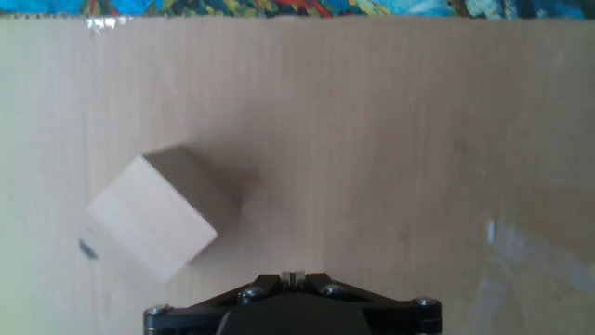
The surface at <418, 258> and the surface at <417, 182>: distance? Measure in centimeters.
5.2 cm

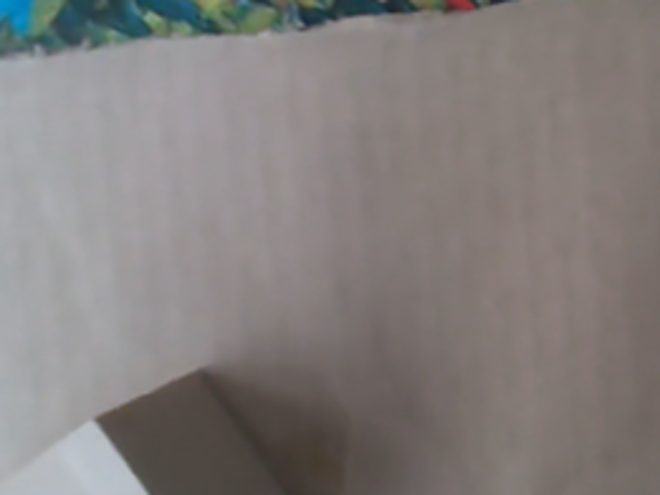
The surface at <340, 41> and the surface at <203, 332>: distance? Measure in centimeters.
7.8 cm

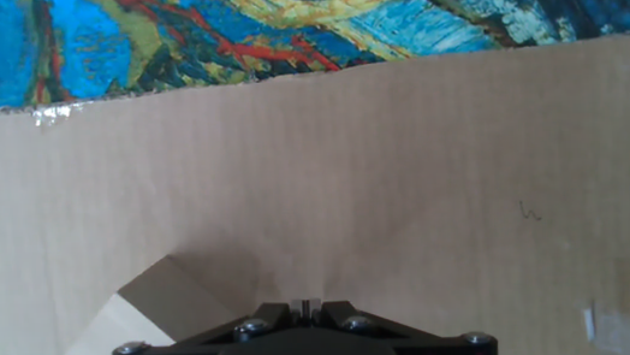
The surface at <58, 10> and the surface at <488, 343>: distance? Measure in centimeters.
26.2 cm

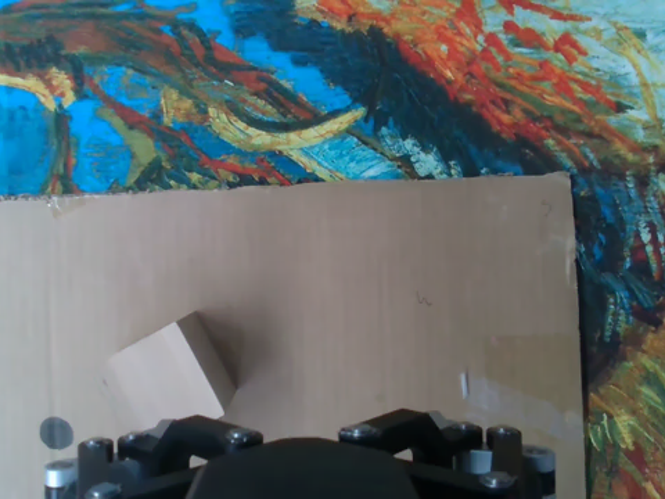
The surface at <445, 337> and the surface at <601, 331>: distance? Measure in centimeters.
10.9 cm

